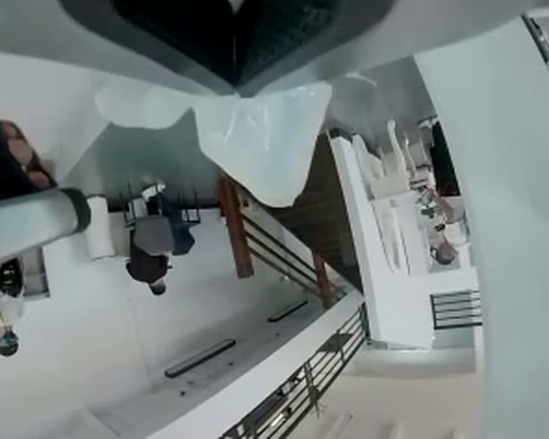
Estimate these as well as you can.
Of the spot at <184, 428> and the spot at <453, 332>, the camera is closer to the spot at <184, 428>.
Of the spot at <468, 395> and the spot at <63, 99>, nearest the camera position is the spot at <63, 99>.
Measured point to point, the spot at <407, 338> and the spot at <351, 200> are 1.92 meters apart.
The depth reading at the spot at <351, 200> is 2.54 meters.
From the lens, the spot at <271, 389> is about 3.13 meters away.
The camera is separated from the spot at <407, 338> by 3.12 meters.
